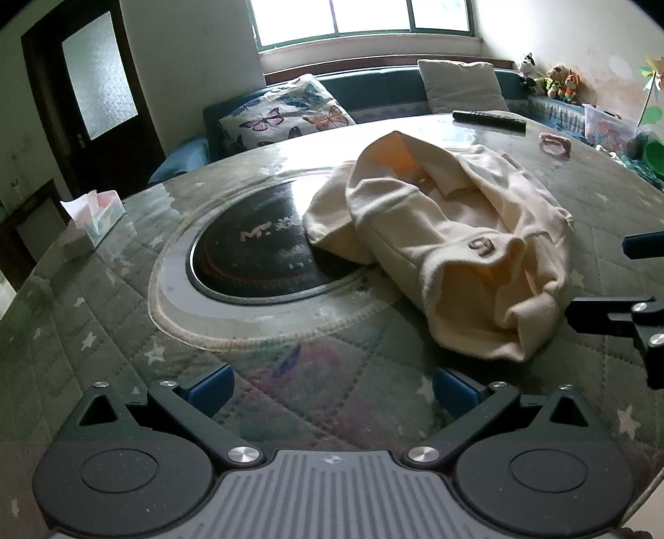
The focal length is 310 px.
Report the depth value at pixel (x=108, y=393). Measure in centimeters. ~8 cm
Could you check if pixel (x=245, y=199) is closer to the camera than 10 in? no
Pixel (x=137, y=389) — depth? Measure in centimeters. ~19 cm
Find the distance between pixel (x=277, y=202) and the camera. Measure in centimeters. ~36 cm
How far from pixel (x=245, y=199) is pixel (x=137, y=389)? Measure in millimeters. ~283 mm
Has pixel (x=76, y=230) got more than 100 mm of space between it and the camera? yes
